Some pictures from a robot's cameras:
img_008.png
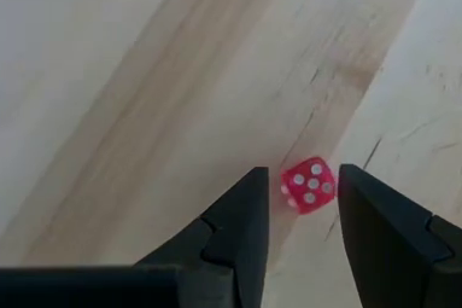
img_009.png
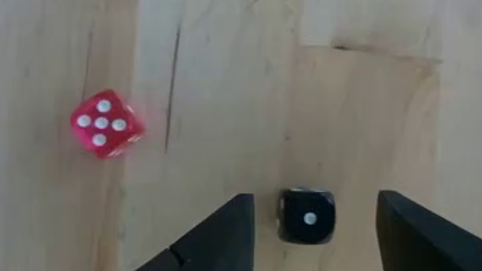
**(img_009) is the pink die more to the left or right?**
left

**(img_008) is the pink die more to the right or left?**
right

